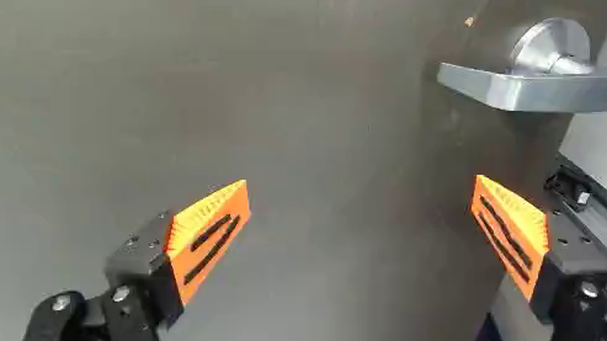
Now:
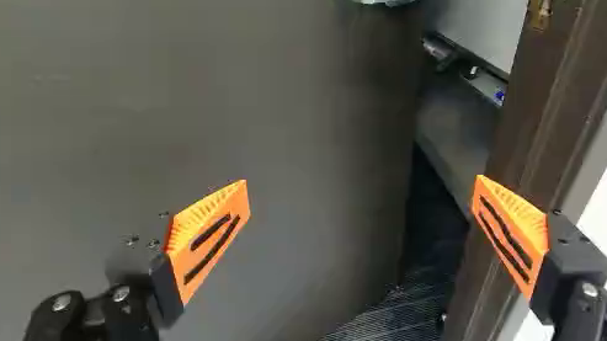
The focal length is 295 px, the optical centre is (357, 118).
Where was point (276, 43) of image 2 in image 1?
[290, 144]
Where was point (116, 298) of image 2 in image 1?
on the gripper
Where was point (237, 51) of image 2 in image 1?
[205, 148]
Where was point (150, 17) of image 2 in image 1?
[22, 58]
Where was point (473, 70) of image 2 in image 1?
[582, 198]
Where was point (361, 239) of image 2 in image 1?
out of view
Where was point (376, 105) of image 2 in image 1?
[446, 260]
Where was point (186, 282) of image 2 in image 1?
on the gripper
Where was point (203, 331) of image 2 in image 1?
out of view
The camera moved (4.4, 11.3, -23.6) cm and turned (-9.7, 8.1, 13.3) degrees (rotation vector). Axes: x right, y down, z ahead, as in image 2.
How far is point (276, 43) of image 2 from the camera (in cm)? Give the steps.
Match in image 1: (290, 144)
Lens distortion: small
Corrected for the turn = (290, 144) rotated by (9.7, -8.1, -13.3) degrees = (247, 115)
Shift in y = 115 − 43 = 72 px
Pixels from centre = 115 − 118 = -3 px
Depth = (focal length × move down − pixels from centre × move ahead) ÷ shift = (295 × 11.3 − (-3) × (-23.6)) ÷ 72 = (3333.5 − 70.8) ÷ 72 = 3262.7 ÷ 72 = 45.3 cm
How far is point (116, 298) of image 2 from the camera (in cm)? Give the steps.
Match in image 1: it moves with the camera, so can't triangulate
Depth ≈ 10.0 cm
